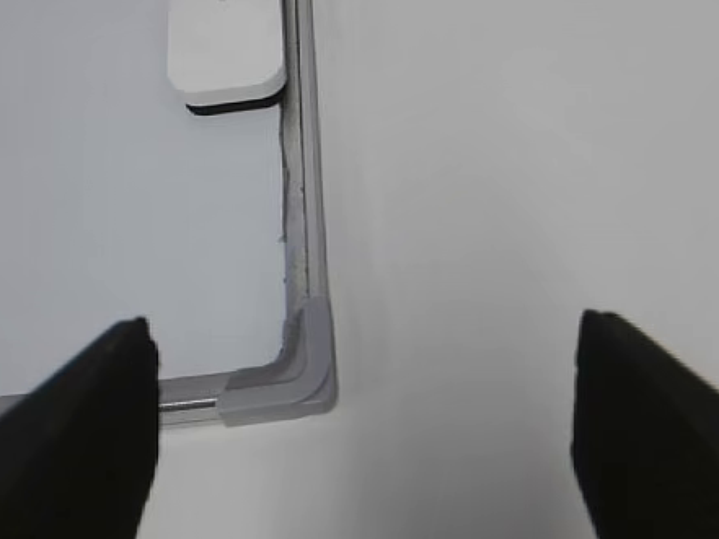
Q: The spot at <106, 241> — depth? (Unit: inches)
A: 15.4 inches
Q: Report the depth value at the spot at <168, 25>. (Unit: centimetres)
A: 42.7 centimetres
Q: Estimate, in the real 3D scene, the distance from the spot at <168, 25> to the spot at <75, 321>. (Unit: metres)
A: 0.168 metres
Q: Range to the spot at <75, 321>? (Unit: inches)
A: 14.6 inches
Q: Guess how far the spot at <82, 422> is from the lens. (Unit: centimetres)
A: 9.4 centimetres
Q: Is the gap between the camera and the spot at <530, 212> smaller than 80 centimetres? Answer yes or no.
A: Yes
